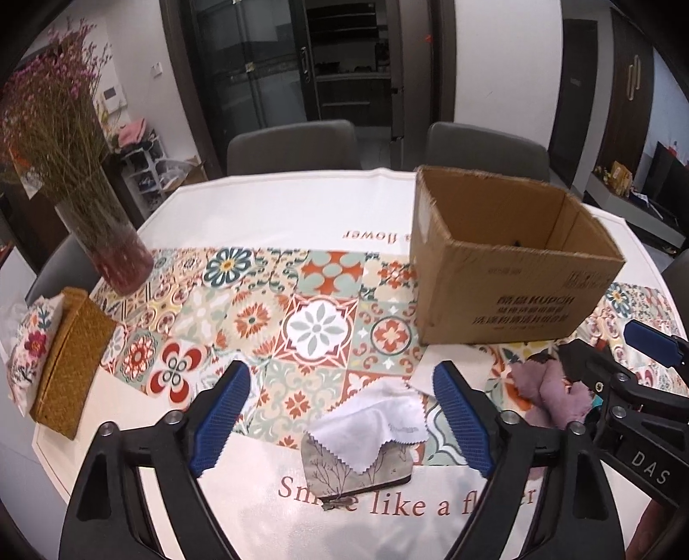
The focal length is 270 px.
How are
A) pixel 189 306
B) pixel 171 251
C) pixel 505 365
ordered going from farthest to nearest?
pixel 171 251 > pixel 189 306 > pixel 505 365

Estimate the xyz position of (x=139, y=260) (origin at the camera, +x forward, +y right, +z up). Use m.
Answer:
(0.416, -0.404, 0.065)

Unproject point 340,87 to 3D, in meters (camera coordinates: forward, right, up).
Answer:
(2.501, -0.012, 2.483)

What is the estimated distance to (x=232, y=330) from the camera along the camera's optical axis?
340 millimetres

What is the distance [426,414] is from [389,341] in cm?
9.7

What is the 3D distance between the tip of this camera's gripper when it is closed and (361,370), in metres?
0.169

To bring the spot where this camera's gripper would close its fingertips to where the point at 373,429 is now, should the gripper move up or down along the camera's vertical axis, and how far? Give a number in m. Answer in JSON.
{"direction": "down", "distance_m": 0.090}

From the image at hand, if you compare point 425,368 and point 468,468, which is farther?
point 425,368

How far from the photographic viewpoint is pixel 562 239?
0.912 ft

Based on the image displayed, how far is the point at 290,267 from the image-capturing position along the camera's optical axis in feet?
1.326

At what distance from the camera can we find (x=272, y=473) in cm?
22.1

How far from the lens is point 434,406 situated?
9.95 inches

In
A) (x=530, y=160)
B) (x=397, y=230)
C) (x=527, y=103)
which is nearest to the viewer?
(x=397, y=230)

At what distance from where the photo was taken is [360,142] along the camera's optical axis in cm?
258.7

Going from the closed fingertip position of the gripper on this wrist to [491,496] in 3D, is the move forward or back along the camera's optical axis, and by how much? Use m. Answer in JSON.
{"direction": "back", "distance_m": 0.088}

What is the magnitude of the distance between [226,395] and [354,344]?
23.3cm

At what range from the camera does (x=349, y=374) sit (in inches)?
11.34

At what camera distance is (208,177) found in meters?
1.571

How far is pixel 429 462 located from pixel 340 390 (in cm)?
12.5

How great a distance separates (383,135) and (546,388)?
3.181 metres

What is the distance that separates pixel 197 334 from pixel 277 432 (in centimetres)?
18.9

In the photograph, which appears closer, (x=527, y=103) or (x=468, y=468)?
(x=468, y=468)

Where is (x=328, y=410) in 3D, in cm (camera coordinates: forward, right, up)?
(26.4, -1.4, -12.5)

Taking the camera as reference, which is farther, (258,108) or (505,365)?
(258,108)

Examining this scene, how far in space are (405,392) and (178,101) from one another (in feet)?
6.224

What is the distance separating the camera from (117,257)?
1.209 ft

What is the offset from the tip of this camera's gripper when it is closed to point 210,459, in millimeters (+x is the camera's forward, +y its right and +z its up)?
(-65, -42, -19)
